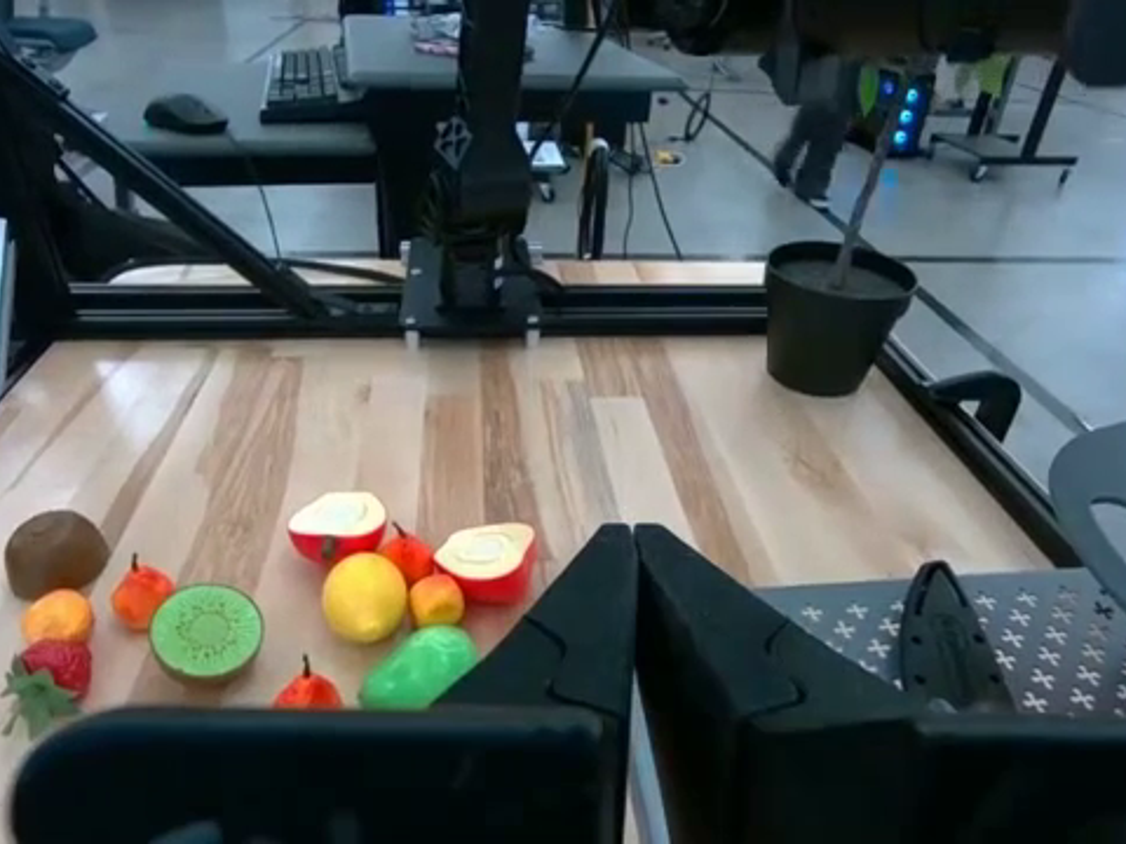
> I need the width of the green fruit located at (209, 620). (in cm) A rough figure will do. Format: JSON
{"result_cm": 5}
